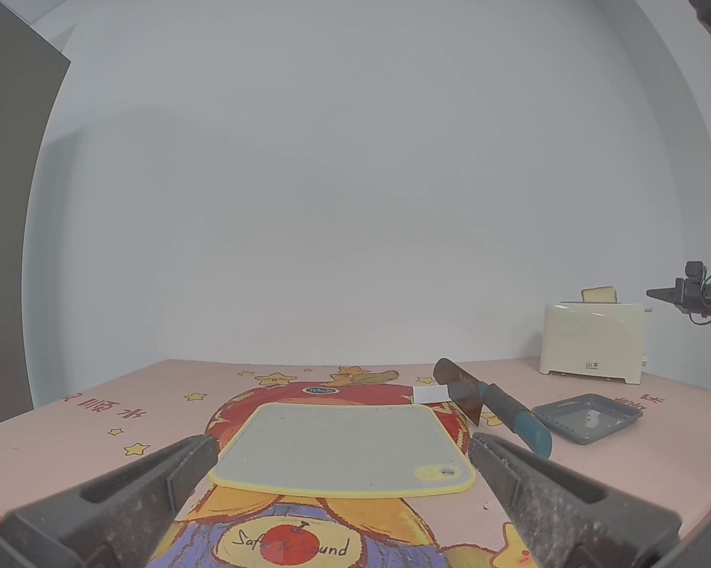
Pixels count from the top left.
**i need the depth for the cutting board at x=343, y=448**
About 10.6 in.

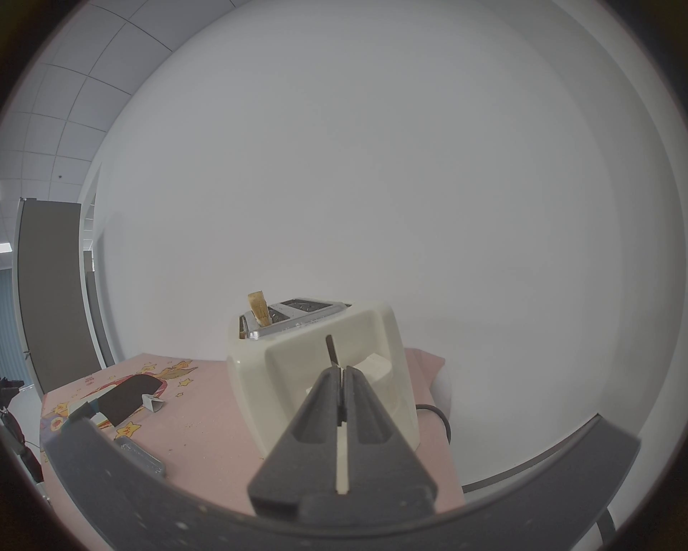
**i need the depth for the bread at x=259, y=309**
About 5.5 in.

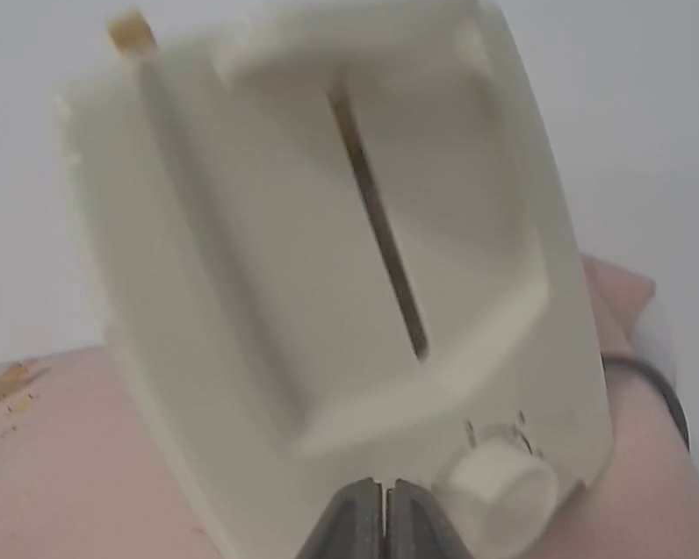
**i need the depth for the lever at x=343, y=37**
About 3.4 in.

